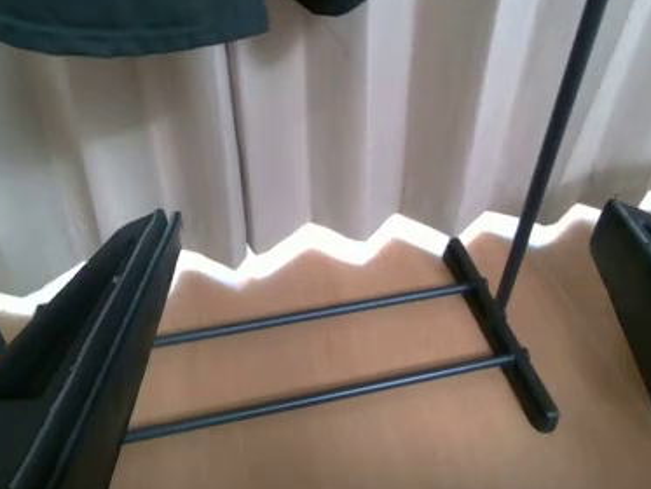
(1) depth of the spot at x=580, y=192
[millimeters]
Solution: I'd estimate 1211 millimeters.
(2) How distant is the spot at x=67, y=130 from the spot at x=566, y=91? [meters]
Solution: Around 0.671 meters.
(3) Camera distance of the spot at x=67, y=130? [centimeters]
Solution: About 82.1 centimeters from the camera.
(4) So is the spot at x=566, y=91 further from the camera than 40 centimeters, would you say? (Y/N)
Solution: Y.
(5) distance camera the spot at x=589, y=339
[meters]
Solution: Somewhere near 0.993 meters.
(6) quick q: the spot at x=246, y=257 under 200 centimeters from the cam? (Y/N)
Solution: Y.
